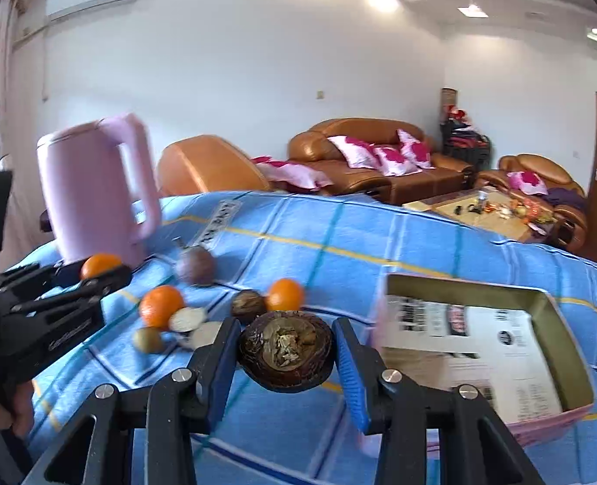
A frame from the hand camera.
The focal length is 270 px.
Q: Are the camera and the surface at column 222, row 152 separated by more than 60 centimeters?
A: Yes.
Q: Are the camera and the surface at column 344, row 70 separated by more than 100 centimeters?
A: Yes.
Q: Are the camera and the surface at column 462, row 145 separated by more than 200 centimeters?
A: Yes.
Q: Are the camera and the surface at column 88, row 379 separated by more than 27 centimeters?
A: No.
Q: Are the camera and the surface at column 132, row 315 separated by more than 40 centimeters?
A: No.
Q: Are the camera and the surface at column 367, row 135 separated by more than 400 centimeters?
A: No.
